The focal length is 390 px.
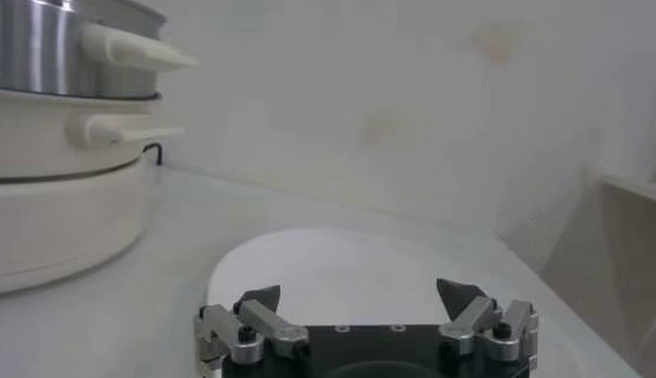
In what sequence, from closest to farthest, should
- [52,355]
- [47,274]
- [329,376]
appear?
[329,376] < [52,355] < [47,274]

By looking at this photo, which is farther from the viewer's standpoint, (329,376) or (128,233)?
(128,233)

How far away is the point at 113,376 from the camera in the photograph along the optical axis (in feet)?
0.78

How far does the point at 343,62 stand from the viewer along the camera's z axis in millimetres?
634

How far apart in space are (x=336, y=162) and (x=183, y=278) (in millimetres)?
369

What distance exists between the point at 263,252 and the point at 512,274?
35.5 centimetres

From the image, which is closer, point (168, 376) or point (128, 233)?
point (168, 376)

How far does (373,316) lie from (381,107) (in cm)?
39.2

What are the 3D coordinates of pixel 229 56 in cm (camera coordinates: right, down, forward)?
(-16.0, -21.5, 64.3)

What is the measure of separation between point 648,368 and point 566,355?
0.64m

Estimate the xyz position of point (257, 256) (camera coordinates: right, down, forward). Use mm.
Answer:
(-69, 67, 383)

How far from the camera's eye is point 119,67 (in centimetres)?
29.9

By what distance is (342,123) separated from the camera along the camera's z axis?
2.152ft

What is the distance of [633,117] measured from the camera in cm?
62.8

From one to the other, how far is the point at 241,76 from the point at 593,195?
25.25 inches

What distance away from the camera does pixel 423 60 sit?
2.054ft

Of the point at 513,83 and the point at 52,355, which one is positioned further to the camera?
the point at 513,83

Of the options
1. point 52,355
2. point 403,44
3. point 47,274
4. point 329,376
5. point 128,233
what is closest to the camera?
point 329,376

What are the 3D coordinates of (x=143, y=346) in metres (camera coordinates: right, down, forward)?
(-0.127, 0.109, 0.267)

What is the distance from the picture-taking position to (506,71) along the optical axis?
0.62 m

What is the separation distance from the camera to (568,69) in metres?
0.62

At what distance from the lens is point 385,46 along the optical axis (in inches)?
24.60

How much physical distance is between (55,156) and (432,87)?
1.738ft
